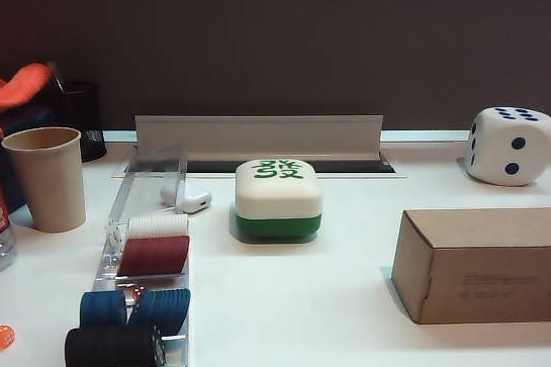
(1) How long is the paper cup, in m? A rough figure will do. Answer in JSON.
Solution: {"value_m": 0.11}
(2) What's the straight distance from the big white die near (510, 145) over to the long brown rectangular box near (479, 265), in m? A rough figure will do. Answer in JSON.
Solution: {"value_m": 0.31}
(3) Figure out whether the big white die or the white-and-green rounded case is nearer the camera. Answer in JSON.
Solution: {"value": "white-and-green rounded case"}
(4) Is the long brown rectangular box nearer the camera than the paper cup, or is it the reverse? Answer in JSON.
Solution: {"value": "long brown rectangular box"}
